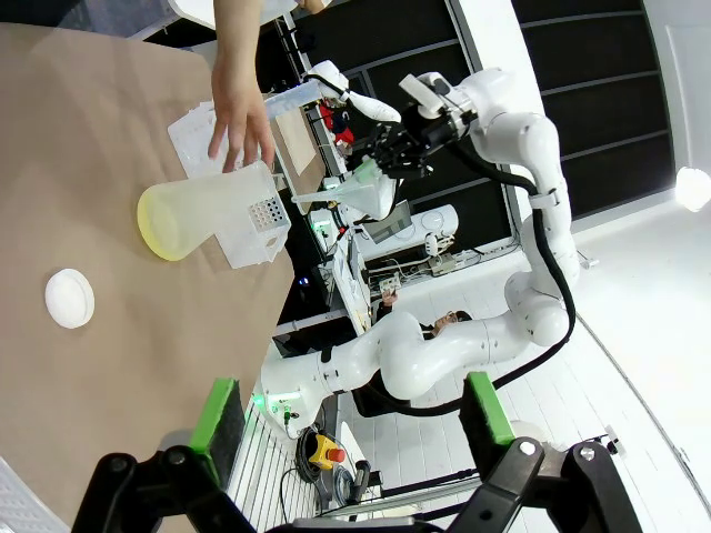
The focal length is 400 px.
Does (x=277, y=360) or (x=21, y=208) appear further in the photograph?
(x=277, y=360)

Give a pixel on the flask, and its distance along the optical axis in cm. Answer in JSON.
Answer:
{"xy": [212, 210], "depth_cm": 45.2}

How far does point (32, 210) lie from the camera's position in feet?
0.920

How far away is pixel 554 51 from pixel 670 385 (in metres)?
3.661

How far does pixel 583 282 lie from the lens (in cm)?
379.7

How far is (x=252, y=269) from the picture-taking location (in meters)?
0.761

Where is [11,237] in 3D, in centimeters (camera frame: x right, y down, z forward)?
(-29.0, -3.1, 25.0)

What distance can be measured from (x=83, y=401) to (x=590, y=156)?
5294 millimetres

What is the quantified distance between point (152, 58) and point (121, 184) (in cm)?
30.8

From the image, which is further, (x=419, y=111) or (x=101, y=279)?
(x=419, y=111)

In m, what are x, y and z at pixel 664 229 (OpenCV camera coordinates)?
(3.826, -0.546, 3.865)

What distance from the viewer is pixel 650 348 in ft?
9.061

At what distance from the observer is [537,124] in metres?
0.578

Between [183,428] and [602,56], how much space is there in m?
5.310

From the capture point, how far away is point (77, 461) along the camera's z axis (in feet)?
0.825

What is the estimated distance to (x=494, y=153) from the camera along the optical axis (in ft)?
2.156

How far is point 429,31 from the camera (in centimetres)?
393.9

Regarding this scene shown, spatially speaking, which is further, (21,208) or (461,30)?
(461,30)
